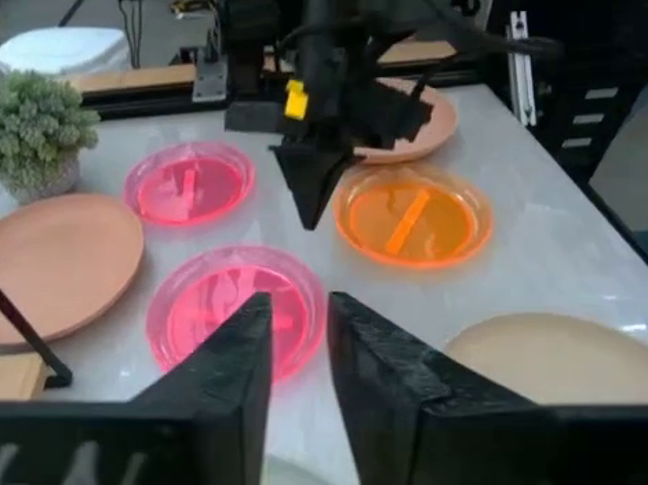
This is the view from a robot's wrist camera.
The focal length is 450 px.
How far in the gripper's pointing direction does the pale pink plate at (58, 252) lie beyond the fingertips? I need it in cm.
About 34.8cm.

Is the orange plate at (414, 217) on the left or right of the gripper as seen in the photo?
Right.

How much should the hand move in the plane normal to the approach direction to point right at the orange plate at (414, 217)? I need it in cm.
Right 15.0cm / down 8.2cm.

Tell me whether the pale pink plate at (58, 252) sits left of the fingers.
Yes.

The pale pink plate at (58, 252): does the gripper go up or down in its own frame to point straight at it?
Down.

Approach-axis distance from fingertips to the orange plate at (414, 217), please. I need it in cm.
About 36.0cm.

